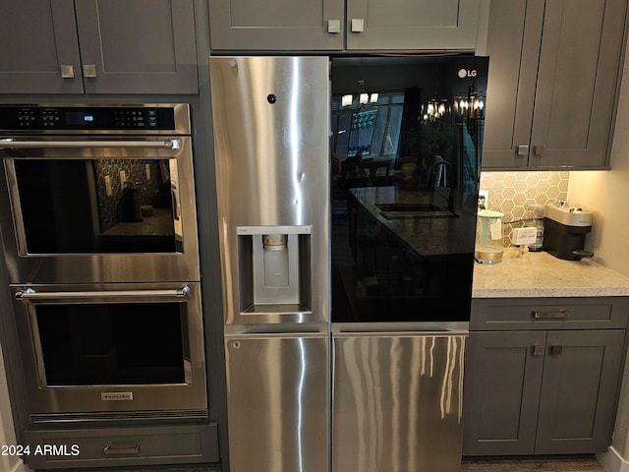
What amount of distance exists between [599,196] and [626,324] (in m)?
0.63

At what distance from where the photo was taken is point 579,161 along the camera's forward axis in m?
2.12

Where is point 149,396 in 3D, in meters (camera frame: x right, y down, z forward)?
(-0.71, 0.70, 1.99)

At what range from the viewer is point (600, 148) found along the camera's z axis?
2.11 metres

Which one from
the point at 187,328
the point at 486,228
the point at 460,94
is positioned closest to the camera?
the point at 460,94

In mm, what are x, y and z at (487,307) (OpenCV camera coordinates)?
(738, 303, 1959)

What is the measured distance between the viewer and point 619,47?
2012 mm

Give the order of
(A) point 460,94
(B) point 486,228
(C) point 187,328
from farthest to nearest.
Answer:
(B) point 486,228, (C) point 187,328, (A) point 460,94

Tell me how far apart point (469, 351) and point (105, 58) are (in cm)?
188

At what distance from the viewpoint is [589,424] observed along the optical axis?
2.09 metres

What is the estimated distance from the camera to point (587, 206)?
2338 mm

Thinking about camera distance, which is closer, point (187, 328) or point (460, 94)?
point (460, 94)

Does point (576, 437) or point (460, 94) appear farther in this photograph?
point (576, 437)

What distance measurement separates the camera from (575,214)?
88.6 inches

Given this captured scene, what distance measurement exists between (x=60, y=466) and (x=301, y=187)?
1686 millimetres

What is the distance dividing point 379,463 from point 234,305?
0.91 m

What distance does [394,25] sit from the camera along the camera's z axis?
66.8 inches

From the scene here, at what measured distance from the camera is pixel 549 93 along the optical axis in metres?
2.05

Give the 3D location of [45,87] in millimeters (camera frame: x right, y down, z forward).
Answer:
(-1009, -559, 1729)

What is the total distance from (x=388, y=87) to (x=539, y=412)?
5.21ft

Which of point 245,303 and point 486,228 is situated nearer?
point 245,303

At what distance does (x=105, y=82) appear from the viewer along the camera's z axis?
5.69 feet

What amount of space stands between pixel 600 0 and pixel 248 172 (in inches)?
66.3
